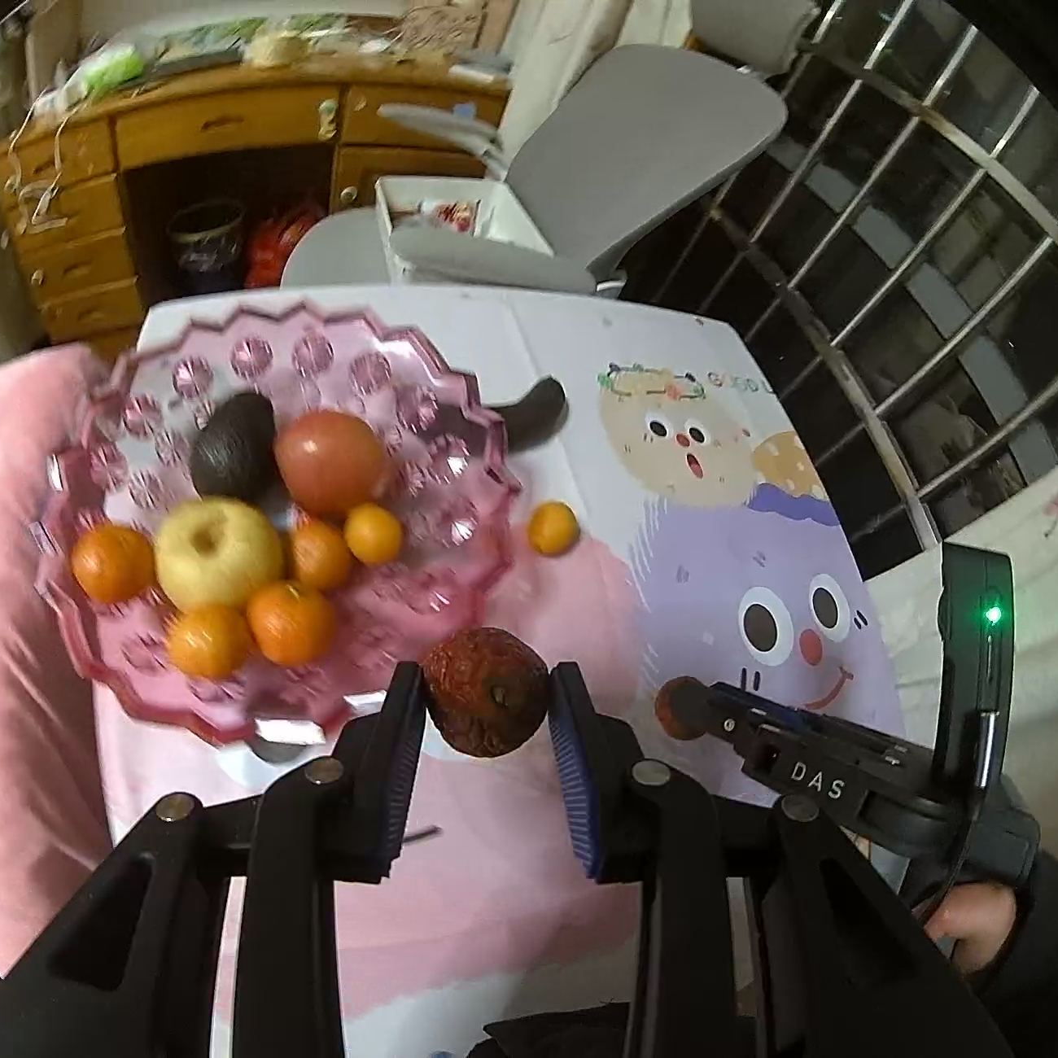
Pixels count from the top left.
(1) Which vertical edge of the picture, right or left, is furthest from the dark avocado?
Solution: Right
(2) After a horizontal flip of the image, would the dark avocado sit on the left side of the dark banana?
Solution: No
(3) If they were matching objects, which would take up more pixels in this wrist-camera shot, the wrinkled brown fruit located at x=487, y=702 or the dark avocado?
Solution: The wrinkled brown fruit
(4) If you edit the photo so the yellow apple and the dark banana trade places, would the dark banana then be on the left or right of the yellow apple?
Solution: Left
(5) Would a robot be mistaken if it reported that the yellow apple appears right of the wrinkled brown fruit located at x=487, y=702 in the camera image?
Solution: Yes
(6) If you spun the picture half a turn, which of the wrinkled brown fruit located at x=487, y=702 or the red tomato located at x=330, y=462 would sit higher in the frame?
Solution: The wrinkled brown fruit
